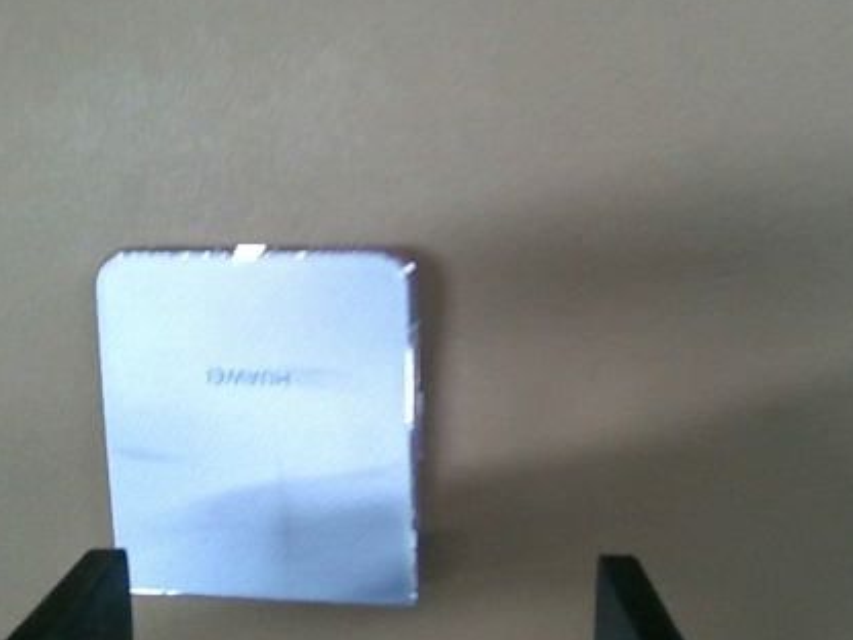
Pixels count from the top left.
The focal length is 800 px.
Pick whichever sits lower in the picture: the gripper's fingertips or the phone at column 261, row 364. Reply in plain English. In the picture, the gripper's fingertips appear lower than the phone at column 261, row 364.
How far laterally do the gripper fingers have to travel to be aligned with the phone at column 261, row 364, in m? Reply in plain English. Lining my fingers up with the phone at column 261, row 364 takes a sideways move of 0.027 m to the left.
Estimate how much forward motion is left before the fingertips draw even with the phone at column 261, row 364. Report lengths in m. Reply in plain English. Looking down the gripper's axis, the fingertips are behind the phone at column 261, row 364 by 0.025 m.
